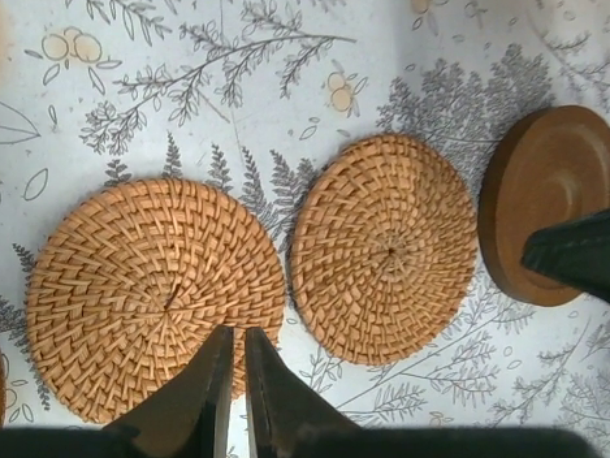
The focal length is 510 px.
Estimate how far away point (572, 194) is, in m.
0.282
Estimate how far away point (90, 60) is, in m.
0.172
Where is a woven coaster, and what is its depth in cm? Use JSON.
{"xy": [385, 230], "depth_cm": 23.1}
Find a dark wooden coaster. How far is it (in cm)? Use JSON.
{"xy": [556, 169], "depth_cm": 27.0}
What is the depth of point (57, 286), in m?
0.172
